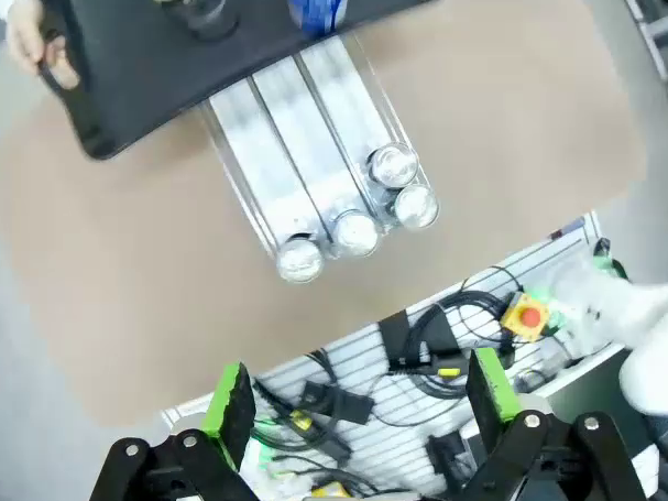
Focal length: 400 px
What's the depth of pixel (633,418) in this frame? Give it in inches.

Roughly 28.0 in from the viewpoint.

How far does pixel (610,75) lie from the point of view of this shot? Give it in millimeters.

Depth: 551 mm.

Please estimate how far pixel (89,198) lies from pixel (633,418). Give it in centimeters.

Close to 125.1 cm.

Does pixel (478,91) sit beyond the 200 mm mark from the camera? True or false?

True

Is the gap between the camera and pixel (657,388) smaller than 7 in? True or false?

False

